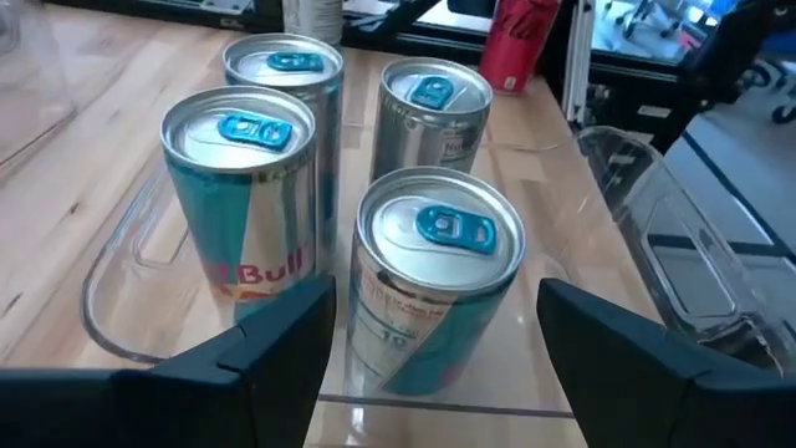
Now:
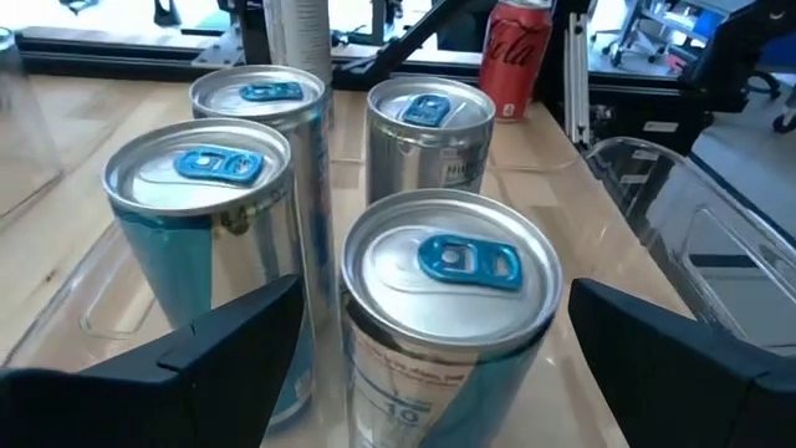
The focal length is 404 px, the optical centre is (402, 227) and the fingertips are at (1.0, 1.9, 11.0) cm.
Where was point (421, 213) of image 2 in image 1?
[421, 186]
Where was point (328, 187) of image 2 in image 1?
[339, 150]
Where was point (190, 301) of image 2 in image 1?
[220, 243]
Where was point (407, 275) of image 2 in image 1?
[407, 235]
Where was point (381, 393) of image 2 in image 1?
[378, 322]
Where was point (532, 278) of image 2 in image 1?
[503, 245]
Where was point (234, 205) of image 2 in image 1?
[269, 168]
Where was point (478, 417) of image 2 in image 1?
[452, 346]
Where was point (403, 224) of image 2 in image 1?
[407, 194]
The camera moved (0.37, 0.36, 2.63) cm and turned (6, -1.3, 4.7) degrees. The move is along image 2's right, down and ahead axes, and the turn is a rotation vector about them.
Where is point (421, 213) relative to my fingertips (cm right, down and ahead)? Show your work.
In image 1: (421, 186)
Lens distortion: small
Corrected for the turn = (421, 186) rotated by (-6, 1.3, -4.7) degrees = (428, 227)
Disparity in y = 227 − 213 = 14 px
Pixels from centre = 227 − 227 = 0 px
Depth = (focal length × move down − pixels from centre × move ahead) ÷ disparity = (404 × 0.36 − 0 × 2.63) ÷ 14 = (145.44 − 0) ÷ 14 = 145.44 ÷ 14 = 10.4 cm
Right of the camera = (x − centre x) × depth ÷ focal length = (421 − 402) × 10.4 ÷ 404 = 0.5 cm
Down from the camera = (y − centre y) × depth ÷ focal length = (213 − 227) × 10.4 ÷ 404 = -0.4 cm
Offset = (right, down, depth) − fingertips = (0.5, -0.4, 10.4) − (1.0, 1.9, 11.0) = (-0.5, -2.3, -0.6) cm
If I closed now, would that point be between the fingertips? no
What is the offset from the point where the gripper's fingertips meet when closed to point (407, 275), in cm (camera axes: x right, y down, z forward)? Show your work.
In image 1: (407, 235)
Lens distortion: small
Corrected for the turn = (407, 235) rotated by (-6, 1.3, -4.7) degrees = (419, 277)
Disparity in x = 419 − 407 = 12 px
Pixels from centre = 419 − 402 = 17 px
Depth = (focal length × move right − pixels from centre × move ahead) ÷ disparity = (404 × 0.37 − 17 × 2.63) ÷ 12 = (149.48 − 44.71) ÷ 12 = 104.77 ÷ 12 = 8.7 cm
Right of the camera = (x − centre x) × depth ÷ focal length = (407 − 402) × 8.7 ÷ 404 = 0.1 cm
Down from the camera = (y − centre y) × depth ÷ focal length = (275 − 227) × 8.7 ÷ 404 = 1.0 cm
Offset = (right, down, depth) − fingertips = (0.1, 1.0, 8.7) − (1.0, 1.9, 11.0) = (-0.9, -0.9, -2.3) cm
If I closed now, would that point be between the fingertips? maybe
